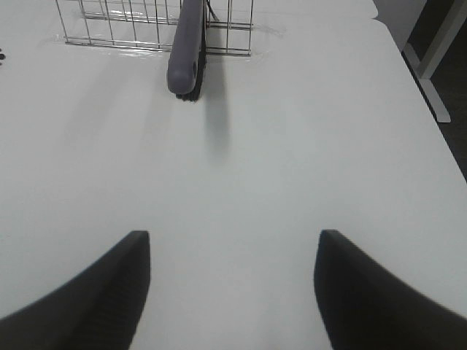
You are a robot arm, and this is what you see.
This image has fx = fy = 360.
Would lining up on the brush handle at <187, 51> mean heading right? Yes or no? no
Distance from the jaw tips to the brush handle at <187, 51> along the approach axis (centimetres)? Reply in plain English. Along the gripper's pointing direction, the brush handle at <187, 51> lies ahead of the fingertips by 29.4 centimetres.
